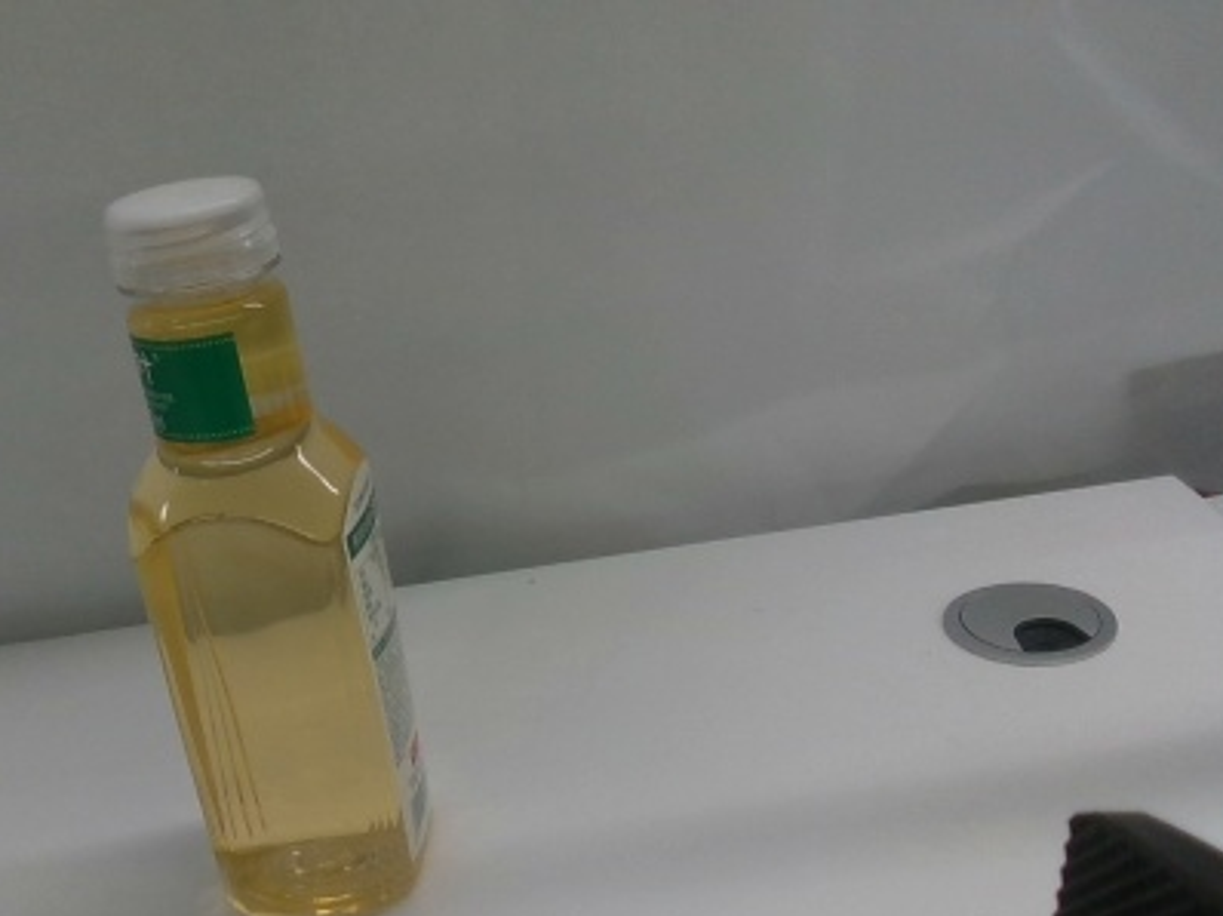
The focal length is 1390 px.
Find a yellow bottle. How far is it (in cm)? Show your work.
Pixel: (268, 570)
Edge pixels: (140, 572), (382, 530)
Span in the image = sqrt((382 - 140)**2 + (572 - 530)**2) = 246 px
Real span ~ 6.4 cm
Depth = focal length * real span / span in the image = 1390 * 6.4 / 246 = 36.2 cm
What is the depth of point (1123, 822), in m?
0.112
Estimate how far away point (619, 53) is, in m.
0.519
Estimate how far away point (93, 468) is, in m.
0.575
